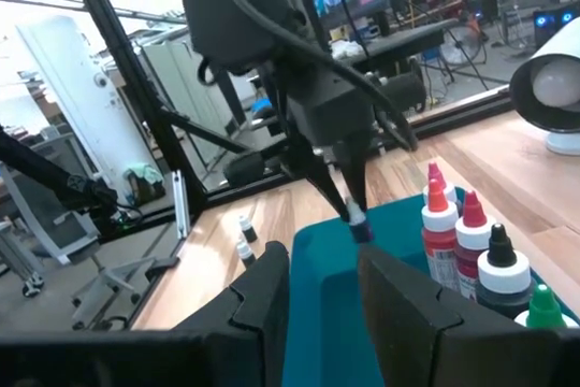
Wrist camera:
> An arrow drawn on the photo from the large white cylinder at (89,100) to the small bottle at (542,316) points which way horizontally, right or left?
Right
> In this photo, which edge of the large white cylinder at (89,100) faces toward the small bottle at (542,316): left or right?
Right
